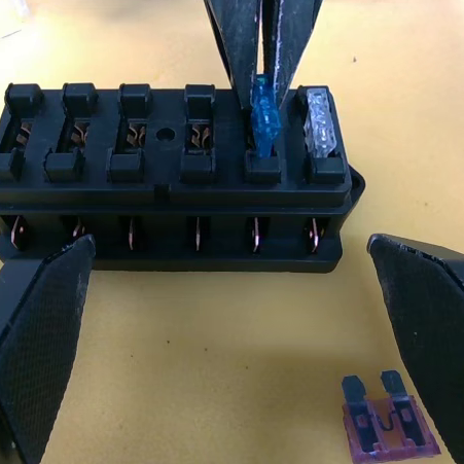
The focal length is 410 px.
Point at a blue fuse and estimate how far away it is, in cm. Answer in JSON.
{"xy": [263, 125], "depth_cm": 9.1}
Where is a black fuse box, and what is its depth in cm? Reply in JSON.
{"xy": [165, 212], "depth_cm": 9.8}
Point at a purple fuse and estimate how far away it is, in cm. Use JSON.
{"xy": [389, 427], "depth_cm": 8.5}
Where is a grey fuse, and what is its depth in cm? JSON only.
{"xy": [318, 125], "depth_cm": 9.4}
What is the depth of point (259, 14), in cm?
9.0
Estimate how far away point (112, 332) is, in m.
0.104
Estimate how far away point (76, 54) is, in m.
0.165
